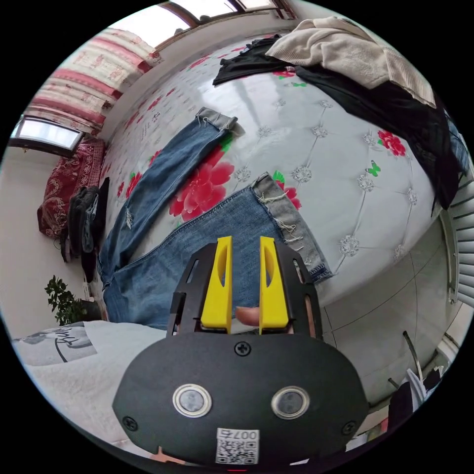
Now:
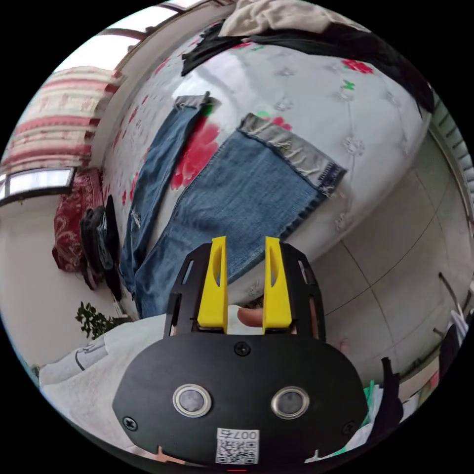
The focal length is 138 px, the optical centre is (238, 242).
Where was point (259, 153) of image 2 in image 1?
[263, 224]
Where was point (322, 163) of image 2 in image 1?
[315, 259]
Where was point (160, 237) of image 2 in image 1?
[149, 254]
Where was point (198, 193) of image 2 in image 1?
[195, 235]
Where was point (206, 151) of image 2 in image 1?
[213, 191]
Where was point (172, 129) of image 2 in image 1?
[188, 141]
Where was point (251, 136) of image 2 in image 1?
[261, 203]
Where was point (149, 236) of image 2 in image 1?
[138, 245]
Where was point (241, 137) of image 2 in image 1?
[251, 198]
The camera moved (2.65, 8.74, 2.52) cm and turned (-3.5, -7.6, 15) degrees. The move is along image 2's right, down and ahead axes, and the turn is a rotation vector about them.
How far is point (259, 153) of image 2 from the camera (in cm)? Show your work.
In image 1: (263, 224)
Lens distortion: too large to triangulate
Estimated depth: about 19.8 cm
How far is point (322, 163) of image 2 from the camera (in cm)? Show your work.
In image 1: (315, 259)
Lens distortion: too large to triangulate
Estimated depth: about 14.9 cm
